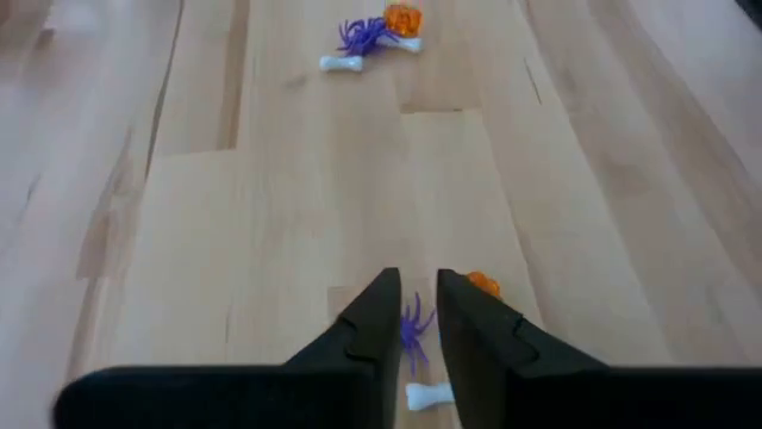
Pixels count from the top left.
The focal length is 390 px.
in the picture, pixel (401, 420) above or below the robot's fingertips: Below.
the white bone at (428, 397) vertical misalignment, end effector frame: Down by 6 centimetres.
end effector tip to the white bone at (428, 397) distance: 6 centimetres.
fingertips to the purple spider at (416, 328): 5 centimetres.
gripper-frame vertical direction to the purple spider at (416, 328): Down.
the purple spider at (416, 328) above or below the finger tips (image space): Below.
